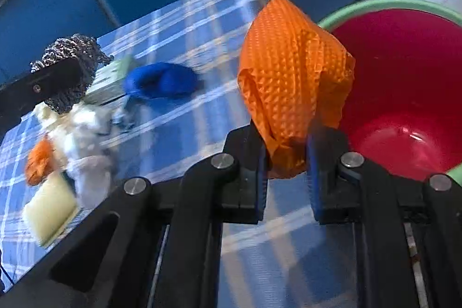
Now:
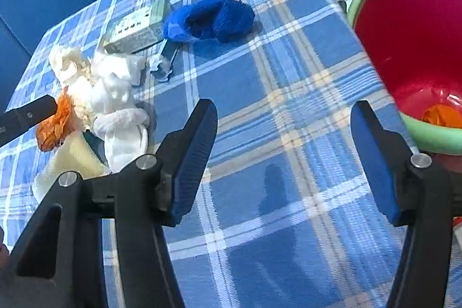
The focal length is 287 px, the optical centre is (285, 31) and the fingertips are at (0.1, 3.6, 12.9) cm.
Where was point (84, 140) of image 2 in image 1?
[62, 179]
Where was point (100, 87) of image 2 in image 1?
[73, 136]
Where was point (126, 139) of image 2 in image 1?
[92, 181]
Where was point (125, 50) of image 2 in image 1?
[97, 101]
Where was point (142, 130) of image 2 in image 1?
[106, 174]
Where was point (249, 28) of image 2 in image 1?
[193, 88]
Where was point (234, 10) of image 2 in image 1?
[177, 73]
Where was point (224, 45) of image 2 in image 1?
[173, 102]
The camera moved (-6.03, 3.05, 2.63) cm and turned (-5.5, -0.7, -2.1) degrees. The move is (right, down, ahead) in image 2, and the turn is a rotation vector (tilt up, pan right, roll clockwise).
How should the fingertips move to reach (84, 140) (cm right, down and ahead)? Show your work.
In image 1: (62, 179)
Lens distortion: too large to triangulate
Estimated depth ≈ 19.7 cm
Right of the camera ≈ -18.1 cm
Down from the camera ≈ 9.8 cm
Offset = (right, down, depth) - fingertips = (-18.1, 9.8, 19.7) - (0.1, 3.6, 12.9) = (-18.2, 6.2, 6.8) cm
Between the fingers? no
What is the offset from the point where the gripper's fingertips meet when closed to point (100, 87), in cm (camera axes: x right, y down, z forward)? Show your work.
In image 1: (73, 136)
Lens distortion: too large to triangulate
Estimated depth ≈ 18.8 cm
Right of the camera ≈ -14.6 cm
Down from the camera ≈ 4.4 cm
Offset = (right, down, depth) - fingertips = (-14.6, 4.4, 18.8) - (0.1, 3.6, 12.9) = (-14.7, 0.8, 5.9) cm
Between the fingers? no
